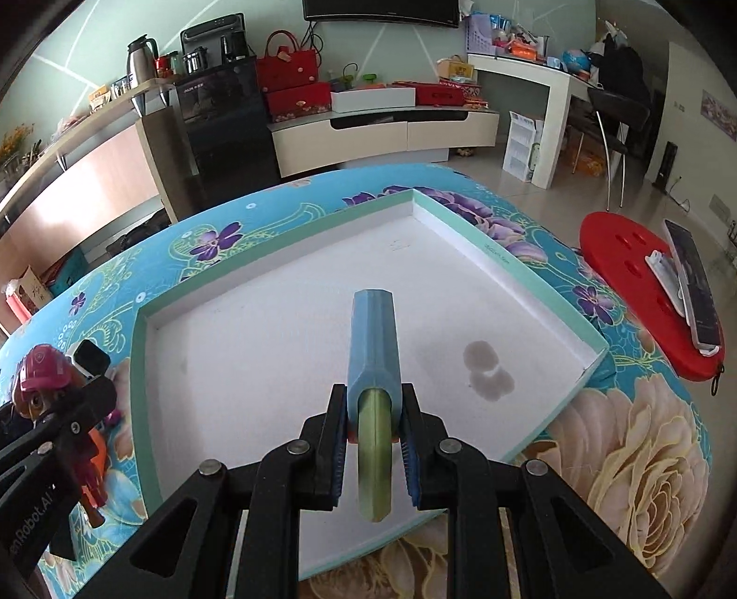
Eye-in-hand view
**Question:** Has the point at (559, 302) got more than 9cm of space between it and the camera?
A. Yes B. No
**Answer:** A

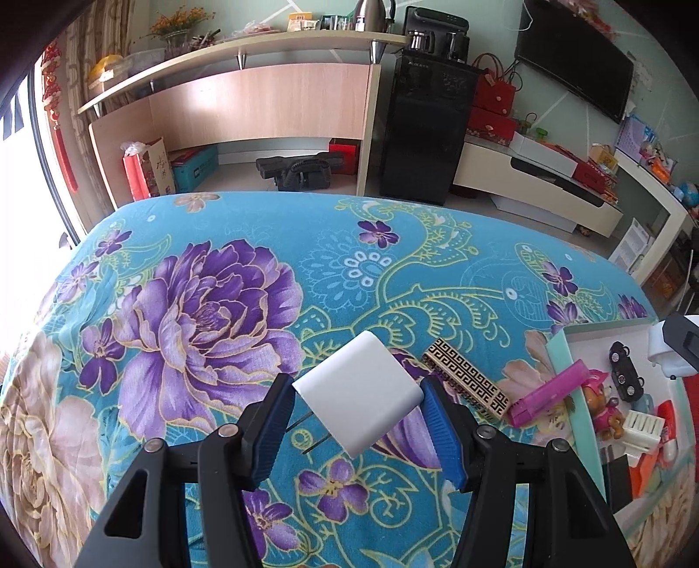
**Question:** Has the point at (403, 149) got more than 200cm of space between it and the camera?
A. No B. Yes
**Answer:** A

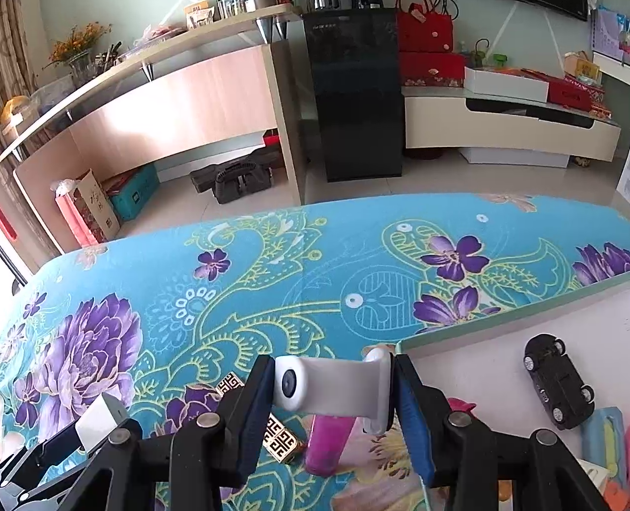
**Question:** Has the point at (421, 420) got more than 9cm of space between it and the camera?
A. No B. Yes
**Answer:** A

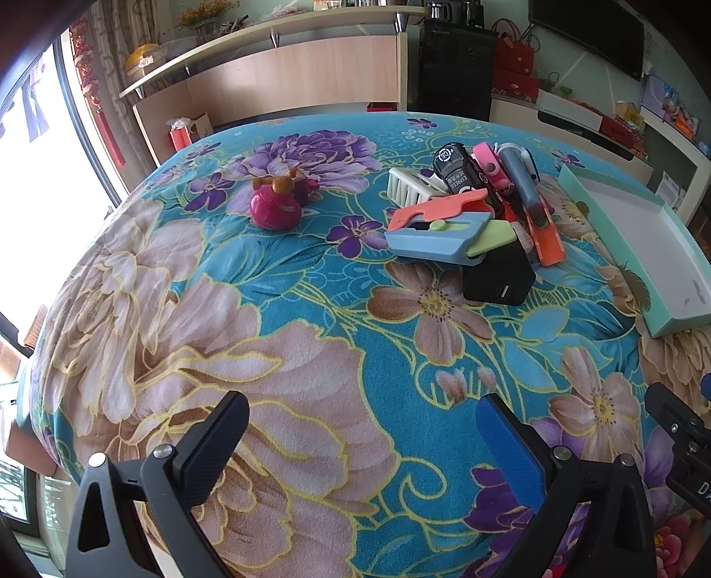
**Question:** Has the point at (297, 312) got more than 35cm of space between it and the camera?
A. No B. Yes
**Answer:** A

